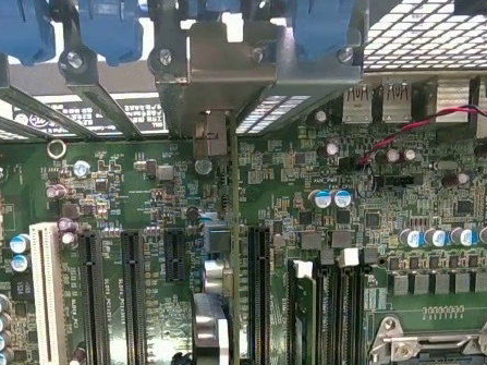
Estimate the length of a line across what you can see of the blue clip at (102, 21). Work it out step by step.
Actual span ≈ 1.1 cm
Edges: (80, 24), (137, 19)
Apparent span = √((137 − 80)² + (24 − 19)²) = 57 px
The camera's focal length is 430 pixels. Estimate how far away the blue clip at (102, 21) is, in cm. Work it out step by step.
Distance = focal length × actual span / apparent span = 430 × 1.1 / 57 = 8.3 cm
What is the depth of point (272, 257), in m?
0.21
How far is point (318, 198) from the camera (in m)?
0.20
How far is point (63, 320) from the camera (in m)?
0.21
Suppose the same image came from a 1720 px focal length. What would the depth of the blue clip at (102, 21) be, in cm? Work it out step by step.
Distance = focal length × actual span / apparent span = 1720 × 1.1 / 57 = 33.2 cm
